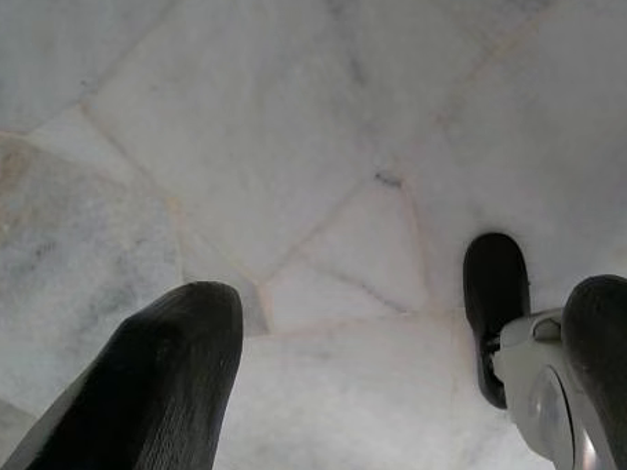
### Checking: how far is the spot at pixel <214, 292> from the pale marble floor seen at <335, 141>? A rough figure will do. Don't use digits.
fifty-nine centimetres

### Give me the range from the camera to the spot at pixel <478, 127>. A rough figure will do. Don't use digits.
sixty-four centimetres

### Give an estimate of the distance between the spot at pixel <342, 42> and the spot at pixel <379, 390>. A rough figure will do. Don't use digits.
forty-two centimetres

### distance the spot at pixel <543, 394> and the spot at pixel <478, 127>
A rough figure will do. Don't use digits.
thirty-nine centimetres

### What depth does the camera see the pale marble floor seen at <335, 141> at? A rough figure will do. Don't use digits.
sixty-seven centimetres

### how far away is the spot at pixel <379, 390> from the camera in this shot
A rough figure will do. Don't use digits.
sixty-six centimetres

